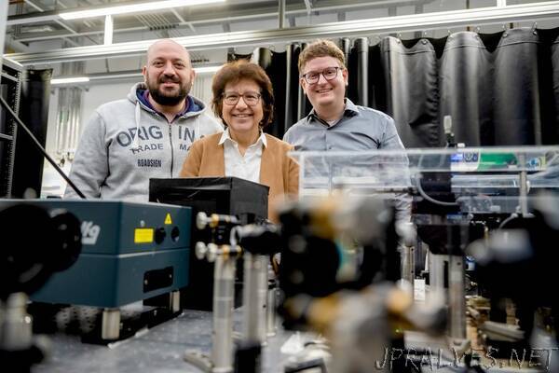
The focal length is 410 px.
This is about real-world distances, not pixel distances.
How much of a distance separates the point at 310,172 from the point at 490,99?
2075mm

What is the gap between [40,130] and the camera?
307cm

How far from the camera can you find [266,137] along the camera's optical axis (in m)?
1.67

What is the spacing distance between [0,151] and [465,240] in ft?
8.44

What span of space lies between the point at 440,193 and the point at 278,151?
2.76ft

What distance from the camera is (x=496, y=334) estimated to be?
616 millimetres

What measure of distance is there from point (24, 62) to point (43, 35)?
2.07 m

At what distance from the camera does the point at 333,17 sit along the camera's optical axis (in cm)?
411

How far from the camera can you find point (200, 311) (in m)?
1.05

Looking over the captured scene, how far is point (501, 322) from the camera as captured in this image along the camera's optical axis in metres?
0.62

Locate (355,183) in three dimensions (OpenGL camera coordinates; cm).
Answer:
(17, 1, -89)

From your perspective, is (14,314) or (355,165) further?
(355,165)

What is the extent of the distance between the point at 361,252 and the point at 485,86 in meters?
2.42

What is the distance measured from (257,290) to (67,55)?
258cm

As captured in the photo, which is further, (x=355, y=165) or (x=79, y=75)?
(x=79, y=75)

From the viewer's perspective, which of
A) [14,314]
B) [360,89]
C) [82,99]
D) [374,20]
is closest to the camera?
[14,314]

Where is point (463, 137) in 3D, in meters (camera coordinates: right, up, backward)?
(1.14, 0.30, -2.52)

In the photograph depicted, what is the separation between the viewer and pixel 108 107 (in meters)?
1.95

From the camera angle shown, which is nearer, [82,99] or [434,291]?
[434,291]

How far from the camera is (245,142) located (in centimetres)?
161

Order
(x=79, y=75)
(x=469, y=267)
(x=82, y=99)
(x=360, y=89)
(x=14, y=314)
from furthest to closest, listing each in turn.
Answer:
(x=82, y=99) → (x=79, y=75) → (x=360, y=89) → (x=469, y=267) → (x=14, y=314)

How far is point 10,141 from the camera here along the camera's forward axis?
2385 millimetres

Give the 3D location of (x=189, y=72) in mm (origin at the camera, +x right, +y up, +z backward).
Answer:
(-437, 555, -1979)
